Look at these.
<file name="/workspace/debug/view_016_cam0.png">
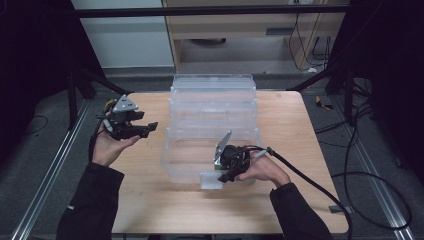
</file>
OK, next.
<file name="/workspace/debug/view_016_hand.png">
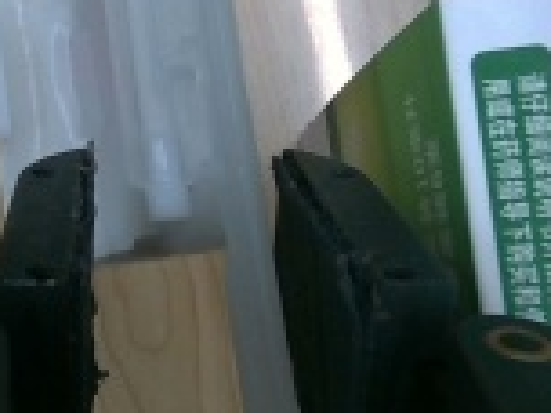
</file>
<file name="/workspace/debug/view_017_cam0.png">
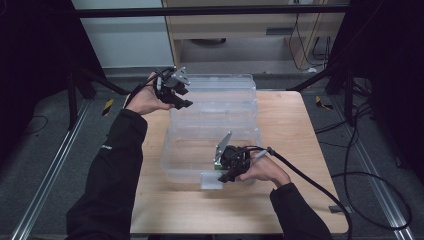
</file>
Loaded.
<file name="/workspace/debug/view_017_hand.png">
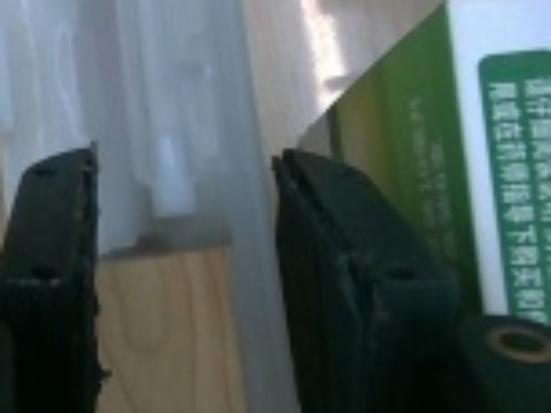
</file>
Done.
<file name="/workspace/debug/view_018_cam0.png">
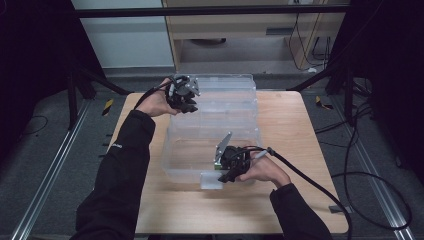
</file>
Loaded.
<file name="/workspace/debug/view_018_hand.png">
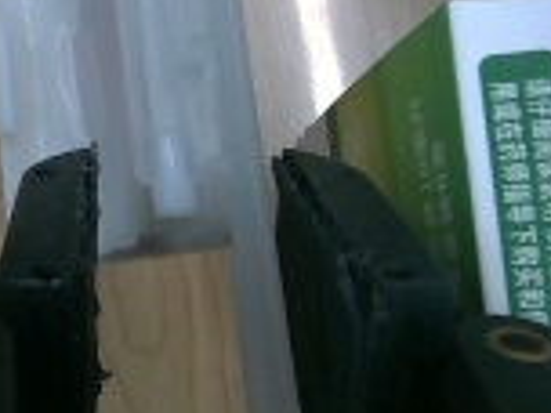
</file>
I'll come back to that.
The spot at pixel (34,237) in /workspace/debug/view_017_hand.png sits 7.9 cm from the camera.
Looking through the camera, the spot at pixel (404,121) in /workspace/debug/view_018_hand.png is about 9.1 cm away.
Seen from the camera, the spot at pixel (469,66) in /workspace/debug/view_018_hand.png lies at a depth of 9.2 cm.
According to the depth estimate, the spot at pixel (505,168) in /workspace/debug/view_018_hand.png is 9.1 cm from the camera.
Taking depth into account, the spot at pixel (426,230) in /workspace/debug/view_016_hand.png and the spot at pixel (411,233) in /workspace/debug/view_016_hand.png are 0.5 cm apart.
